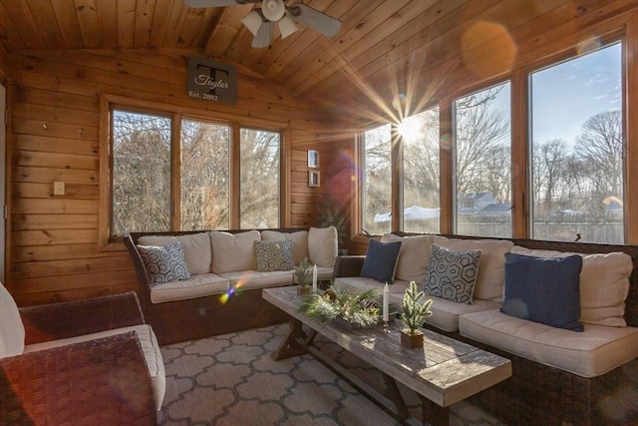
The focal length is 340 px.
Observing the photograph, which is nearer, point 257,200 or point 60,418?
point 60,418

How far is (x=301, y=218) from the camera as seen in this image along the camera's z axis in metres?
4.92

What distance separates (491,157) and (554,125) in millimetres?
556

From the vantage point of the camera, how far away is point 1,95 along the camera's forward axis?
3.01m

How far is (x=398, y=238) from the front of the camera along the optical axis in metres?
3.44

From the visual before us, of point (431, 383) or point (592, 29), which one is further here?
point (592, 29)

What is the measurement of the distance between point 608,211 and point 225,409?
293cm

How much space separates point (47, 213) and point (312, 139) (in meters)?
3.26

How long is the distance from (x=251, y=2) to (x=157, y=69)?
2.21 metres

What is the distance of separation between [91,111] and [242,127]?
166 centimetres

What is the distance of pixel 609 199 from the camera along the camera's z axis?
2.46 m

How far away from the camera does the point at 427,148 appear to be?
12.6 ft

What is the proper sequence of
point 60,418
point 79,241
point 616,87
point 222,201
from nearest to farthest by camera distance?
point 60,418 → point 616,87 → point 79,241 → point 222,201

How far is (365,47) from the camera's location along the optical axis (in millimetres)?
3451

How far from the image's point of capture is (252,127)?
453 centimetres

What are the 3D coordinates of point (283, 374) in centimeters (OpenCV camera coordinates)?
(-24, 111, 232)

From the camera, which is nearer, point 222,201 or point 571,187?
point 571,187

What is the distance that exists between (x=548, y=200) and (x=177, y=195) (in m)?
3.76

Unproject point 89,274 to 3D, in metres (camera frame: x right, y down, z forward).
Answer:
(-2.39, 0.64, 3.50)

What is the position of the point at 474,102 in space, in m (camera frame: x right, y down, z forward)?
(1.56, -1.11, 3.38)

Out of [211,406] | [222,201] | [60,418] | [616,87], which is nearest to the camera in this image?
[60,418]

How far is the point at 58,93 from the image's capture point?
338 cm

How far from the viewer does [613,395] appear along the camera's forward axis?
162 centimetres
